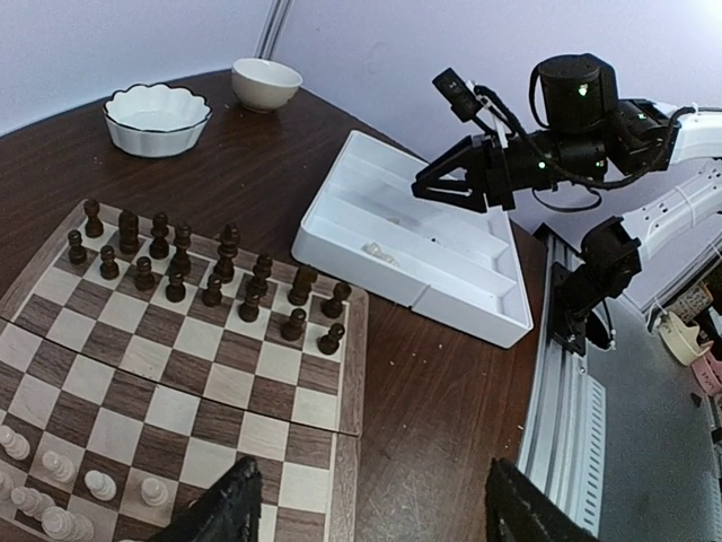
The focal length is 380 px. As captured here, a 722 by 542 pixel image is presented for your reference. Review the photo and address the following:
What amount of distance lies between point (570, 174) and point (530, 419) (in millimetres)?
253

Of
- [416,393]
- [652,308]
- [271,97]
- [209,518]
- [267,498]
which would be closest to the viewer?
[209,518]

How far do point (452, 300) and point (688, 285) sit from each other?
0.607 m

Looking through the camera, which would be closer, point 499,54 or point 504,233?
point 504,233

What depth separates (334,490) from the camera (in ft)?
0.716

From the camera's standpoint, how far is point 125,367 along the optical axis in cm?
21.0

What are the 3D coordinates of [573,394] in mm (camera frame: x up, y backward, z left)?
(-138, -410, -249)

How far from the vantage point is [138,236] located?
0.280m

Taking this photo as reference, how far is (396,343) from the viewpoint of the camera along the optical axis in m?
0.357

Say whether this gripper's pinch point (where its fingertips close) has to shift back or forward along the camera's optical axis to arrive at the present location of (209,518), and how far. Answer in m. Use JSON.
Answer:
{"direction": "back", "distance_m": 0.031}

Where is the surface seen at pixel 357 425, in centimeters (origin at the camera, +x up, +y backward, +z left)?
(-10.1, -25.6, 1.1)

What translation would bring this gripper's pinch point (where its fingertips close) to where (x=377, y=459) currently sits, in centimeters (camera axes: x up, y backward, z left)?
(-8.2, -17.8, -0.3)

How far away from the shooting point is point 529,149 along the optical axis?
331 millimetres

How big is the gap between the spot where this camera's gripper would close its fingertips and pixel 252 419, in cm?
16.0

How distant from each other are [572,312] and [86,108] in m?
0.761

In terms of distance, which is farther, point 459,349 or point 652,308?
point 652,308

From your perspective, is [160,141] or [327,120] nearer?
[160,141]

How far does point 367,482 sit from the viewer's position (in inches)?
10.01

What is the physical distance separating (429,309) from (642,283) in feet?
1.898

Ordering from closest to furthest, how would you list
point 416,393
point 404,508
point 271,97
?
point 404,508 < point 416,393 < point 271,97

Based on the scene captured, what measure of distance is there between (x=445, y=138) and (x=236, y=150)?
41.5 centimetres

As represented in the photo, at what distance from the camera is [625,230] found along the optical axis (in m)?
0.428

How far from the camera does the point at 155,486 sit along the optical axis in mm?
166

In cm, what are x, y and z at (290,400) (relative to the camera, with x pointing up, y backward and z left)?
(-8.1, -24.9, 5.6)

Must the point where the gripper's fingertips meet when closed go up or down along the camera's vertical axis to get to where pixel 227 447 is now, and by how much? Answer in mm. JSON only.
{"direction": "down", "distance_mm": 49}

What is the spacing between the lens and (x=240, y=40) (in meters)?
0.644

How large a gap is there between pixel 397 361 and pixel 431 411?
55mm
